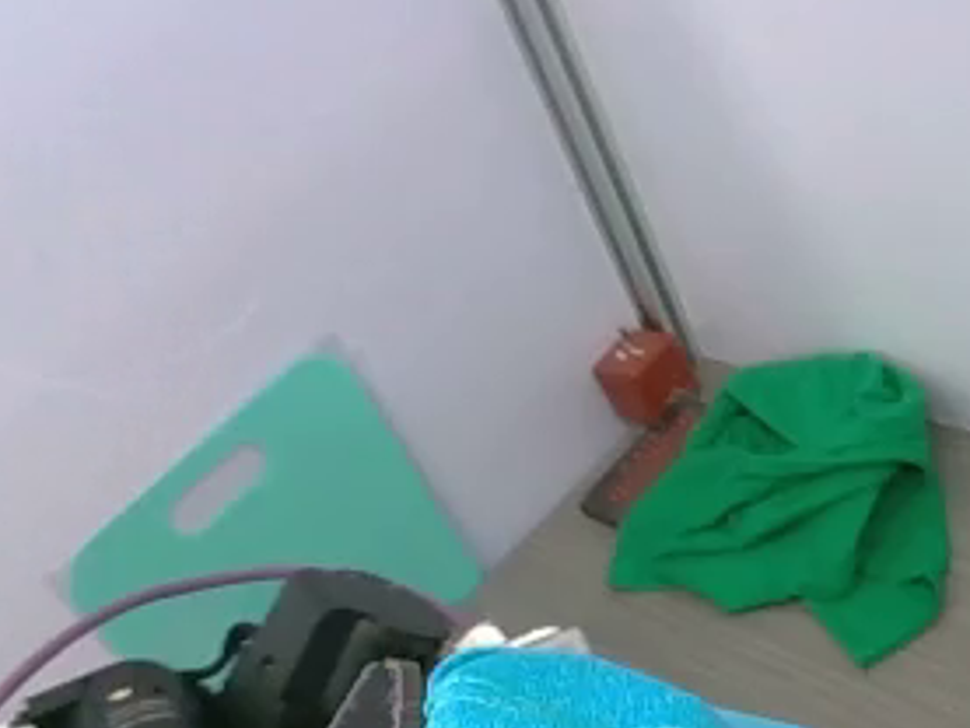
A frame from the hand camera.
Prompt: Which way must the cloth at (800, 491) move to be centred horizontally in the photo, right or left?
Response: left

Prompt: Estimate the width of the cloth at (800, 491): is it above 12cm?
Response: yes

